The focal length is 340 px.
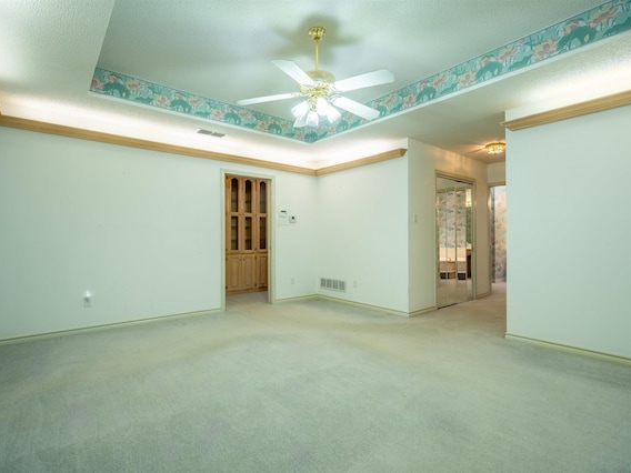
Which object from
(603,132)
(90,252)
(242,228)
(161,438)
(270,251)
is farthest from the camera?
(242,228)

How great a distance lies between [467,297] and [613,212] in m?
3.11

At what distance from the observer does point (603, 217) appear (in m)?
3.08

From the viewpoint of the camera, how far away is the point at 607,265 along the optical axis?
306 centimetres

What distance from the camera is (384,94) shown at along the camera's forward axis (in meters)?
3.98

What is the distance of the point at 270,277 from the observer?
5728mm

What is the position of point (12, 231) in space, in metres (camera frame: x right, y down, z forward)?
(-3.22, -0.05, 3.59)

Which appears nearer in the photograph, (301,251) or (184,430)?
(184,430)

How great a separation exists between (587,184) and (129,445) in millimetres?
4181

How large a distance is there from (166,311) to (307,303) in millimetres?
2220

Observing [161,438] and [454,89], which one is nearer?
[161,438]

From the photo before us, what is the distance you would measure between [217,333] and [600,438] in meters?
3.49

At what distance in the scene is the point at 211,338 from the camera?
3.82 m

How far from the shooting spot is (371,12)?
2482mm

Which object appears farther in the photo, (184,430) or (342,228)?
(342,228)

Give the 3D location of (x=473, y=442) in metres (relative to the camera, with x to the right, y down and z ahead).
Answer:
(0.88, 1.15, 1.86)

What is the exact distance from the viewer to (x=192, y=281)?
4.85 meters

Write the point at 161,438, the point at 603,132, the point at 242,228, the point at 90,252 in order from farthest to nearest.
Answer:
1. the point at 242,228
2. the point at 90,252
3. the point at 603,132
4. the point at 161,438

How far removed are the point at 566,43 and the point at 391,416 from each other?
307cm

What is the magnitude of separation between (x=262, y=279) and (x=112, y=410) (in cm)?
514

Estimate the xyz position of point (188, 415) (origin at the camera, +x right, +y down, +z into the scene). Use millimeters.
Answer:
(-818, 1156, 2168)

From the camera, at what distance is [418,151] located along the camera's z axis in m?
4.89

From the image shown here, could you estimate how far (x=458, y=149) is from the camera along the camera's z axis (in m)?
5.35
